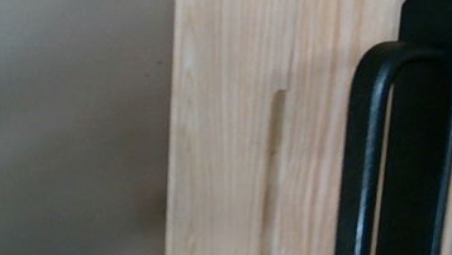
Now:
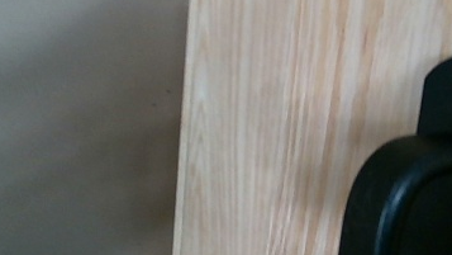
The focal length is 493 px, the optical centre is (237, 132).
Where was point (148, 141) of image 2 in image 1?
[142, 108]
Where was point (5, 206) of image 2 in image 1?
[16, 165]
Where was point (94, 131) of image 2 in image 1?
[94, 98]
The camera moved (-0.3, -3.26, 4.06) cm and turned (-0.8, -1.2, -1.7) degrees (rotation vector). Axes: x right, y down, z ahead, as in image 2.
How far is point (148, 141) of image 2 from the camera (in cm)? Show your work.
Same point in image 1: (142, 108)
Lens distortion: small
Corrected for the turn = (142, 108) rotated by (0.8, 1.2, 1.7) degrees = (153, 99)
Disparity in y = 99 − 141 = -42 px
Pixels from centre = 99 − 132 = -33 px
Depth = (focal length × move down − pixels from centre × move ahead) / disparity = (493 × (-3.26) − (-33) × 4.06) / (-42) = (-1607.18 − (-133.98)) / (-42) = -1473.2 / (-42) = 35.1 cm
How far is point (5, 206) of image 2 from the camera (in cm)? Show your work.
Same point in image 1: (16, 165)
Lens distortion: small
Corrected for the turn = (16, 165) rotated by (0.8, 1.2, 1.7) degrees = (28, 151)
Disparity in y = 151 − 206 = -55 px
Pixels from centre = 151 − 132 = 19 px
Depth = (focal length × move down − pixels from centre × move ahead) / disparity = (493 × (-3.26) − 19 × 4.06) / (-55) = (-1607.18 − 77.14) / (-55) = -1684.32 / (-55) = 30.6 cm
